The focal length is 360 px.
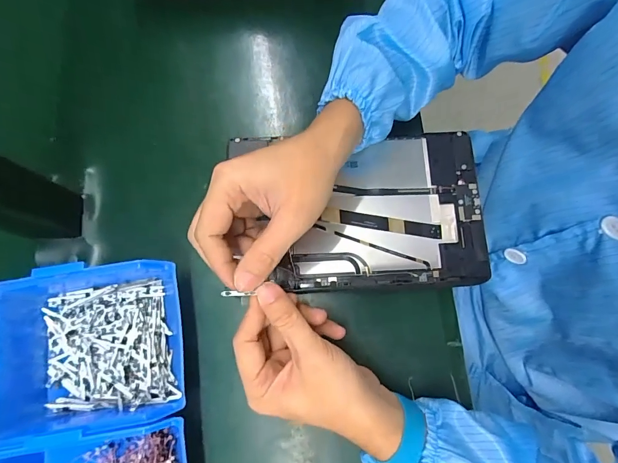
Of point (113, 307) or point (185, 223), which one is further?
point (185, 223)

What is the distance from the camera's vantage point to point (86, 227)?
0.372 metres

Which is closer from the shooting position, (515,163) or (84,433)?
(84,433)

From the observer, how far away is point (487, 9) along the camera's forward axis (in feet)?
0.975

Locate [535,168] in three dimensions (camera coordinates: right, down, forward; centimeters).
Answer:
(20.0, -5.5, 30.8)

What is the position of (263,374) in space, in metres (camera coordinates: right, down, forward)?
(-0.032, 0.102, 0.260)

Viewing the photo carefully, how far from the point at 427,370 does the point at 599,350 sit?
137mm

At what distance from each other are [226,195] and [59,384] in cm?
24.5

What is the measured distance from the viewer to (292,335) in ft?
0.819

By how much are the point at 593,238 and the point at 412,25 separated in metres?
0.233

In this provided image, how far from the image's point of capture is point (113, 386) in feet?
1.055

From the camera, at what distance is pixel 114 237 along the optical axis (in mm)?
373

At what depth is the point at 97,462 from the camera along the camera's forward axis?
1.030ft

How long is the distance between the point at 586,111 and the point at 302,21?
0.351m

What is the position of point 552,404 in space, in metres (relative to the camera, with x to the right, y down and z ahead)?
(0.258, 0.184, 0.369)

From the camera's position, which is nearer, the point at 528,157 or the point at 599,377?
the point at 599,377

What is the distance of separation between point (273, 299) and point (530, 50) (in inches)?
11.58

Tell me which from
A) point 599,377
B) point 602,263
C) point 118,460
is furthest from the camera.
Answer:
point 118,460

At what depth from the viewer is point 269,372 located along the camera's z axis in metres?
0.263

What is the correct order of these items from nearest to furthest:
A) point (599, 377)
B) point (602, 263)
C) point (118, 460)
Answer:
point (602, 263) < point (599, 377) < point (118, 460)

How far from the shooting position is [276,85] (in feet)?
1.328

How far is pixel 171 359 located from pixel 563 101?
0.384 meters

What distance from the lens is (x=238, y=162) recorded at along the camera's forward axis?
24.8cm
